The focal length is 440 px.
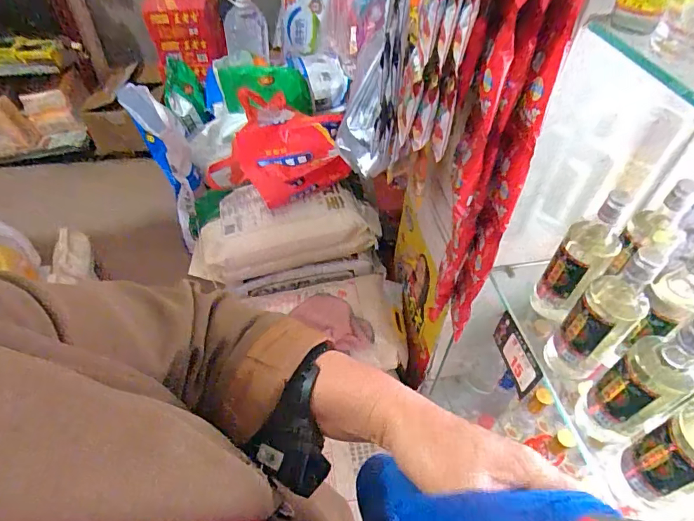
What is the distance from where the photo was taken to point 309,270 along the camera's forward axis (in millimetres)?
1258

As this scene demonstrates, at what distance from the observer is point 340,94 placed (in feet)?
5.587

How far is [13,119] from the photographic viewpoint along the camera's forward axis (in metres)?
1.958

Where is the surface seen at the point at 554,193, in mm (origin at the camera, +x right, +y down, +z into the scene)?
(346, -111, 737)

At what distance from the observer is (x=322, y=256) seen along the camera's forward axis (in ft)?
4.017

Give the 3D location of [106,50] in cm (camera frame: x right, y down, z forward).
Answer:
(-102.9, -89.7, 189.5)

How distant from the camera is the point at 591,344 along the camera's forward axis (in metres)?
0.546

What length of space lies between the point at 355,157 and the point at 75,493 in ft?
2.871

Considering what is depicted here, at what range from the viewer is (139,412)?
212mm

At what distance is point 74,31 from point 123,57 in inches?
8.85

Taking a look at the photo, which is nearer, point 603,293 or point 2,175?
point 603,293

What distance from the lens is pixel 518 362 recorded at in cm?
66.3

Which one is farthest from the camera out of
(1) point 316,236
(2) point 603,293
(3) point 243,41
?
(3) point 243,41

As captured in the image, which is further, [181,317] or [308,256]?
[308,256]

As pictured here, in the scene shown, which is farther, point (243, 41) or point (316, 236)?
point (243, 41)

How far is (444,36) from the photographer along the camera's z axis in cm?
49.2

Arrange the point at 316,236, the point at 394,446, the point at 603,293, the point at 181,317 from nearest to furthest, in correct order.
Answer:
1. the point at 394,446
2. the point at 181,317
3. the point at 603,293
4. the point at 316,236

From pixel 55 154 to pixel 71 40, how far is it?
1.605ft

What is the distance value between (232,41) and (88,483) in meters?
1.751

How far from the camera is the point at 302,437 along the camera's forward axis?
0.314m

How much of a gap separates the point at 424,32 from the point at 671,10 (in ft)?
0.777

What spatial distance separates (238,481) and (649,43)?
50.7 cm

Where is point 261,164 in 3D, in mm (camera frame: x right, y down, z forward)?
(-241, -269, 1245)
